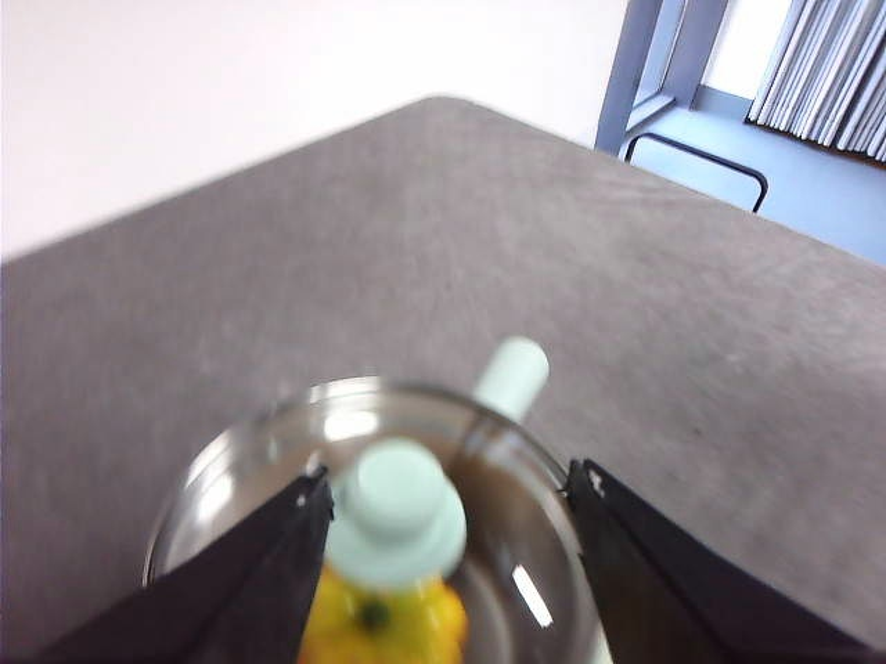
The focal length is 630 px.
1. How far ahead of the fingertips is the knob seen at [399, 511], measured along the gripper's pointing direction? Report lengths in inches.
2.2 in
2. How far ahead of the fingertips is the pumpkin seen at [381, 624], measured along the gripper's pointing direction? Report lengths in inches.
3.1 in
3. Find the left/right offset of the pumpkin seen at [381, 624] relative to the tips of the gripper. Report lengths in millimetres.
left 28 mm
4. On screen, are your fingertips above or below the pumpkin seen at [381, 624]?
above
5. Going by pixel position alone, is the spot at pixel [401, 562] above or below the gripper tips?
below
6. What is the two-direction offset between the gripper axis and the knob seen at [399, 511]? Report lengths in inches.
left 0.7 in and down 1.9 in
